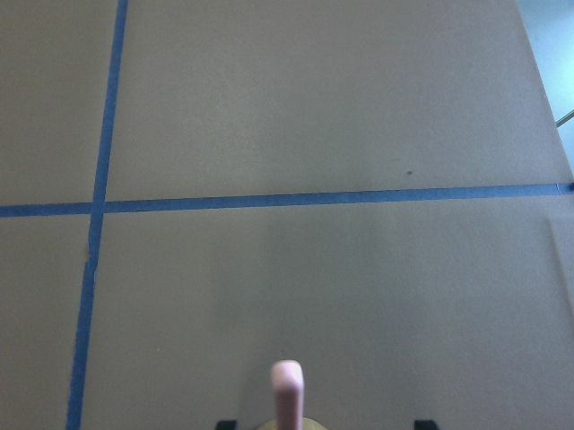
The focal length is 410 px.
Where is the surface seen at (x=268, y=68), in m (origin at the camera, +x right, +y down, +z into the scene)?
(-0.018, -0.136, 0.387)

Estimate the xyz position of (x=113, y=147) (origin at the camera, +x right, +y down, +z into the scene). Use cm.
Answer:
(-14.9, -5.7, 35.5)

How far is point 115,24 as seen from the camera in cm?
40.1

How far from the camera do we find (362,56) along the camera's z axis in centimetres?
39.4

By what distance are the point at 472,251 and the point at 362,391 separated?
0.457 feet

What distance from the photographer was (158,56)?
0.389 meters

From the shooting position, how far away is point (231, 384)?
0.960 feet

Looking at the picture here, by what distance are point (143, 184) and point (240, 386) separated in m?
0.178

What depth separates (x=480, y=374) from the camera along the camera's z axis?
11.78 inches

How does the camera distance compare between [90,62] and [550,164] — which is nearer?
[550,164]

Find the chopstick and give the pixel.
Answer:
[287,396]

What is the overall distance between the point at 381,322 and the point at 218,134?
8.09 inches

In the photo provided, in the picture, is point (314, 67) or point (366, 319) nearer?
point (366, 319)

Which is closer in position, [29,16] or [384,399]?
[384,399]

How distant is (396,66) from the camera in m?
0.391

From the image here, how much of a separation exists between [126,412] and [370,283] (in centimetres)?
19.7

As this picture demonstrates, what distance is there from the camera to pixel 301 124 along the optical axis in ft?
1.204

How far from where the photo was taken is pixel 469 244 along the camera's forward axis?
33.3cm
